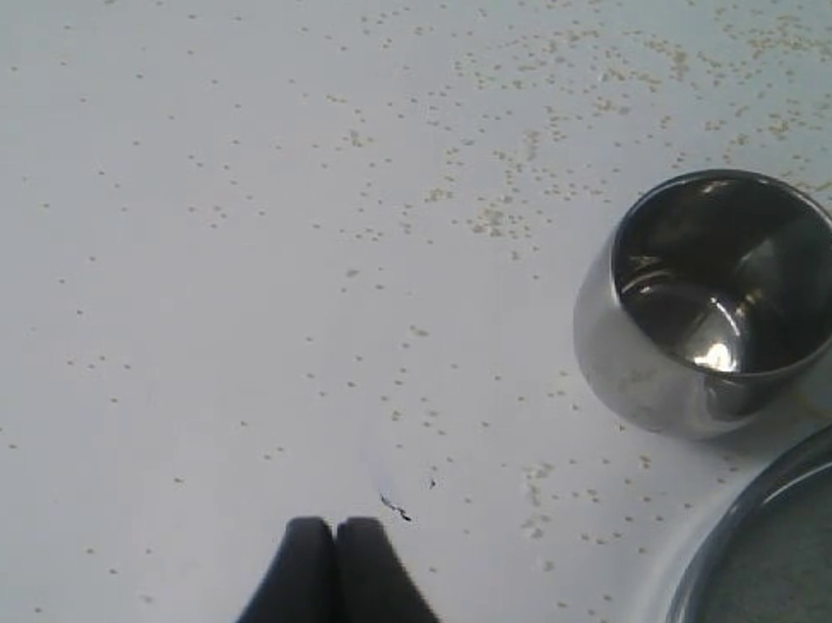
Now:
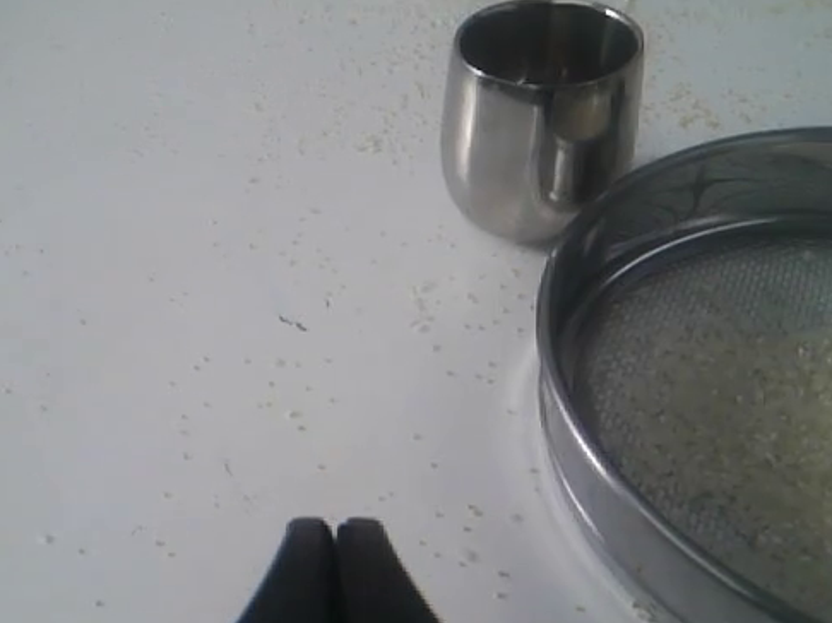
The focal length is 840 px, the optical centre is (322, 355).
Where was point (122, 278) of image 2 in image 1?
[213, 419]
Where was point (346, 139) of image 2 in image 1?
[463, 210]
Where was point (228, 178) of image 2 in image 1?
[325, 267]
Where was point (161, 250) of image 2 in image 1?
[254, 379]
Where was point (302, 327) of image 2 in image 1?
[404, 517]
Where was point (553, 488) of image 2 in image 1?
out of view
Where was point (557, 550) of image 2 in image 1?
out of view
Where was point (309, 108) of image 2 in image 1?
[420, 149]
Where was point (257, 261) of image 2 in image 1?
[357, 408]
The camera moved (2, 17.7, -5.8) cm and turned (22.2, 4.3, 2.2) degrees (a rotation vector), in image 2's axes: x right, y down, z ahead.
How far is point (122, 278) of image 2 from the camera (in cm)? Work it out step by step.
In image 1: (213, 419)
Lens distortion: small
Corrected for the turn = (213, 419) rotated by (-22.2, -4.3, -2.2) degrees = (140, 785)
Disparity in y = 785 - 278 = 507 px
Pixels from centre = 785 - 355 = 430 px
Depth = (focal length * move down - pixels from centre * move ahead) / disparity = (840 * 17.7 - 430 * (-5.8)) / 507 = (14868 - (-2494)) / 507 = 17362 / 507 = 34.2 cm
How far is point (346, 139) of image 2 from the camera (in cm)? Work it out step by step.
In image 1: (463, 210)
Lens distortion: small
Corrected for the turn = (463, 210) rotated by (-22.2, -4.3, -2.2) degrees = (400, 536)
Disparity in y = 536 - 139 = 397 px
Pixels from centre = 536 - 355 = 181 px
Depth = (focal length * move down - pixels from centre * move ahead) / disparity = (840 * 17.7 - 181 * (-5.8)) / 397 = (14868 - (-1049.8)) / 397 = 15917.8 / 397 = 40.1 cm
